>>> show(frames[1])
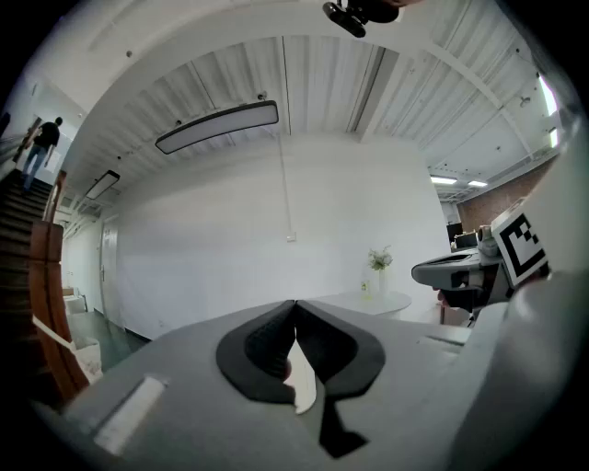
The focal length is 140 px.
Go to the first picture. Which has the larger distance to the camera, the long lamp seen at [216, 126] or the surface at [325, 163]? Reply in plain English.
The surface at [325, 163] is farther.
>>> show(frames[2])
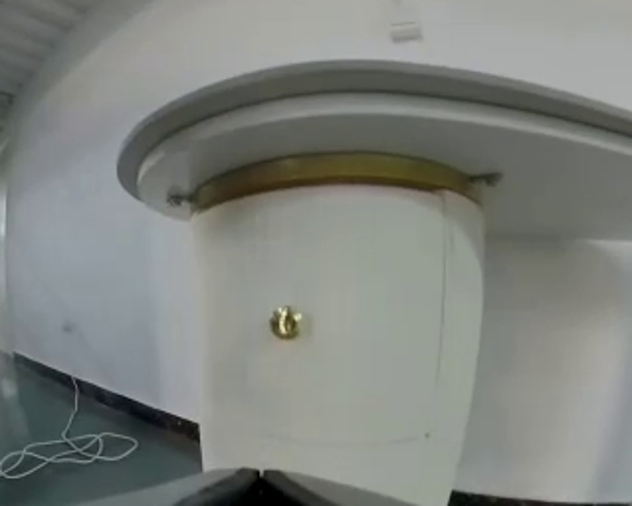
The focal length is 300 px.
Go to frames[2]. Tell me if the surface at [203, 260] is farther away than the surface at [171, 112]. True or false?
true
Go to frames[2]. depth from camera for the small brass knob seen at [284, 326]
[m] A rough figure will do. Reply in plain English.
Around 0.2 m.
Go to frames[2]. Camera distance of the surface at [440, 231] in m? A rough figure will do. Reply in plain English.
Approximately 0.3 m.
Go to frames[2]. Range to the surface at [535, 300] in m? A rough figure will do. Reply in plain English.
I'd estimate 0.6 m.
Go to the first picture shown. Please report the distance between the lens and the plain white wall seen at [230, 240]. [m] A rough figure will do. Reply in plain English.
The depth is 1.3 m.
